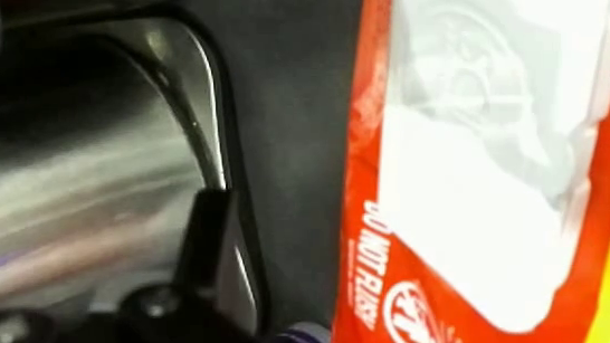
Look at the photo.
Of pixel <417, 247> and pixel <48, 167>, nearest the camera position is pixel <417, 247>.
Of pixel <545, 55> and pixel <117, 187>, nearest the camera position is pixel <545, 55>.
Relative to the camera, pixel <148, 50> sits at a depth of 37.3 centimeters.
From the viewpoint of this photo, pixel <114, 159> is 34.2 centimeters away.
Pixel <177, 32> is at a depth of 36.1 centimeters.
